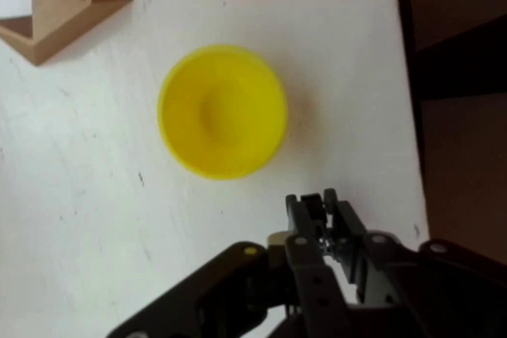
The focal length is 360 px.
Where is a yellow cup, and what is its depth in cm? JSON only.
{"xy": [223, 111], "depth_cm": 18.7}
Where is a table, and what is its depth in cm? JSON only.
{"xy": [89, 195], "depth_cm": 20.3}
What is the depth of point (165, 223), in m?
0.204
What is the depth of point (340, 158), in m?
0.195
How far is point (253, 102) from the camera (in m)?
0.181
